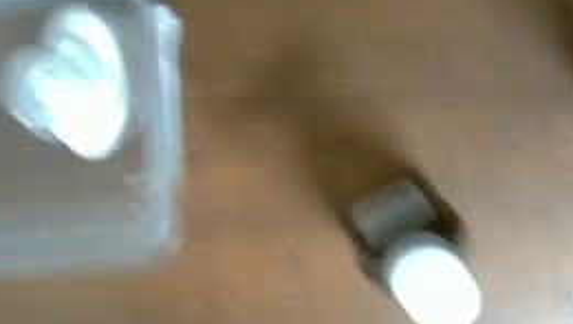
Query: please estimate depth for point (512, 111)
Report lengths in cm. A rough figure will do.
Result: 40 cm
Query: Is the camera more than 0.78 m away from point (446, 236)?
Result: No
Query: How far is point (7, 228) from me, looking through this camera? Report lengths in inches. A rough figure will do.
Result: 16 in
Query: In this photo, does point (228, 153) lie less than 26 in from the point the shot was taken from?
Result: Yes
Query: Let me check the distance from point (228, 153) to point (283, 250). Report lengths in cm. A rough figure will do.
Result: 6 cm
